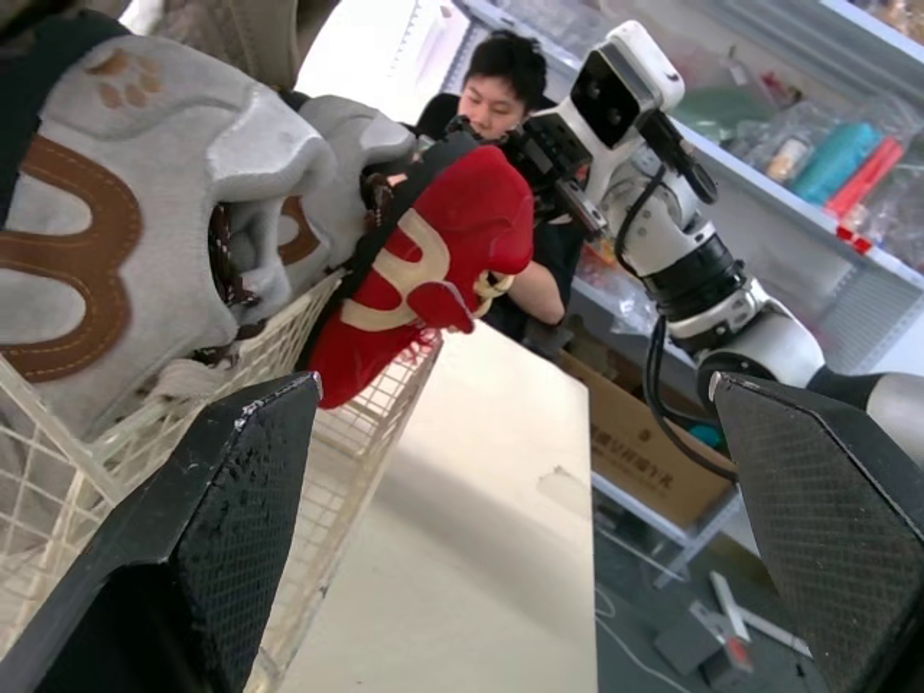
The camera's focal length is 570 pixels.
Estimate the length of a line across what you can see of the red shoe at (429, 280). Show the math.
Physical span ~ 14.9 cm
Edge pixels: (323, 407), (519, 174)
Span in pixels = sqrt((519 - 323)**2 + (407 - 174)**2) = 304 px
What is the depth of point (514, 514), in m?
0.449
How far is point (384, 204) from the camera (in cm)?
25.6
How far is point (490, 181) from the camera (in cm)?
24.3
